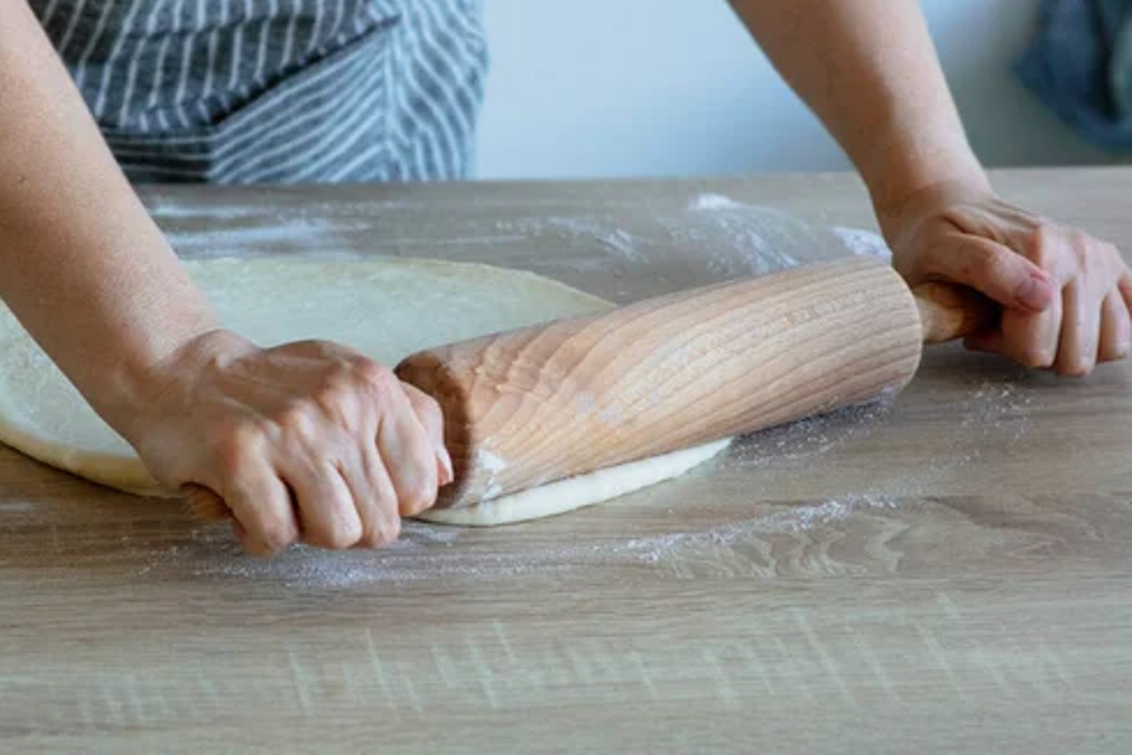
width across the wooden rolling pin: 5.9 centimetres
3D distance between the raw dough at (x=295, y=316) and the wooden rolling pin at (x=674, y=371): 21.5 centimetres
